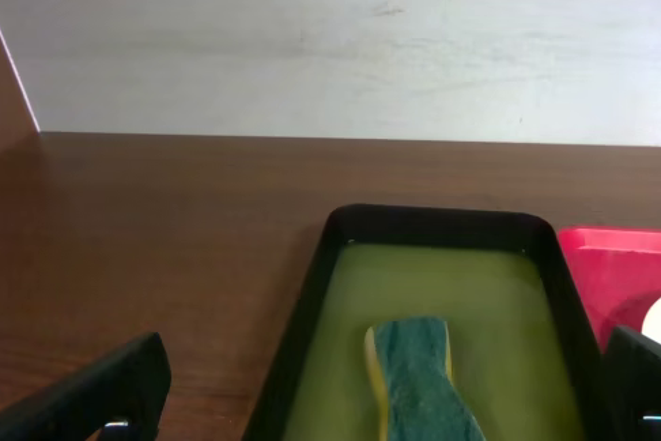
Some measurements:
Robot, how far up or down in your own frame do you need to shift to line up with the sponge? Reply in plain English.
Move 0.131 m down.
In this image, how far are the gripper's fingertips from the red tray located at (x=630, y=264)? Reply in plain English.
0.356 m from the fingertips.
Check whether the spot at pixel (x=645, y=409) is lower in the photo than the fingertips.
Yes.
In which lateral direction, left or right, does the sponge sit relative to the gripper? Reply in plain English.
Confirmed: right.
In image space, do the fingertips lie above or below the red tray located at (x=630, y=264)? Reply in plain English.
In the picture, the fingertips are below the red tray located at (x=630, y=264).
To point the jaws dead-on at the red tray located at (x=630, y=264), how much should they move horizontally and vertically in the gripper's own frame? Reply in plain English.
Move the gripper 0.210 m right and 0.149 m down.
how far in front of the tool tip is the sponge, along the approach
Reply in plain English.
0.086 m along the approach axis.
